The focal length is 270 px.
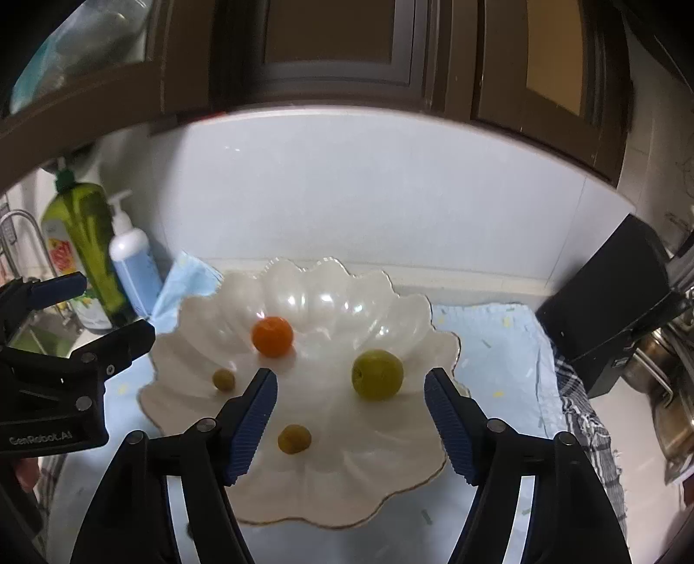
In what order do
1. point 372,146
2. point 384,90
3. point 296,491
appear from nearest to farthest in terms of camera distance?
point 296,491, point 372,146, point 384,90

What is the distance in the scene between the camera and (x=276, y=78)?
11.73 inches

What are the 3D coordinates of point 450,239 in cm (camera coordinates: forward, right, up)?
(31.7, 12.6, 7.5)

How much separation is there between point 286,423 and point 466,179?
0.320 m

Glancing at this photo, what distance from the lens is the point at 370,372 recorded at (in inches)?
8.89

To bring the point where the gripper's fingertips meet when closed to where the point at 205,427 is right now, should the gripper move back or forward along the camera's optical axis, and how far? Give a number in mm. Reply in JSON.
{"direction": "back", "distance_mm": 60}

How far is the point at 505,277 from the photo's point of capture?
35.1 cm

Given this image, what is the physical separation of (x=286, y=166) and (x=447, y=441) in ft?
0.936

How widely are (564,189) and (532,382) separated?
261 mm

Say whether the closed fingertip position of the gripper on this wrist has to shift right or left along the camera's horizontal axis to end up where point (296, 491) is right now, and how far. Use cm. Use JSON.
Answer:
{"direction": "left", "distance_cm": 4.0}

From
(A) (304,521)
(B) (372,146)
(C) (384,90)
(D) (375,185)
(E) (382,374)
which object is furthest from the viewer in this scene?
(C) (384,90)

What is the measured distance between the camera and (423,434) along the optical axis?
0.184m

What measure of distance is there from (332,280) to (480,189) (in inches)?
8.34

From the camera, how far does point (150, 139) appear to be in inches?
8.54

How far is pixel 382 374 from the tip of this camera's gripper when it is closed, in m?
0.101

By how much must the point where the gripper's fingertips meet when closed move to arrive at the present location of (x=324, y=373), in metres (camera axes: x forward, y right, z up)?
(0.140, -0.029, -0.041)

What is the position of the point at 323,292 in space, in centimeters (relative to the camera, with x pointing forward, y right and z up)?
(31.8, -3.2, 0.7)

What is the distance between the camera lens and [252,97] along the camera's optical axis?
30.6 cm

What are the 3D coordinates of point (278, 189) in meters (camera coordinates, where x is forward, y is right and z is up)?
(0.278, -0.082, 0.124)

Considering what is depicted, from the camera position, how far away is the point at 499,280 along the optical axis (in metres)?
0.351

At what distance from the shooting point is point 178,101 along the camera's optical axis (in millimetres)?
183

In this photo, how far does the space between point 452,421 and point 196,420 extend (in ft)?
0.688

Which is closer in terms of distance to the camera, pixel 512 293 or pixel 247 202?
pixel 247 202

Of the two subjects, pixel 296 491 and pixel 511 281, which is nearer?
pixel 296 491

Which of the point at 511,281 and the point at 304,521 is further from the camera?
the point at 511,281

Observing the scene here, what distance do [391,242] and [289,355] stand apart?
18.0 cm

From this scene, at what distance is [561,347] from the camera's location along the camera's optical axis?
0.288 m
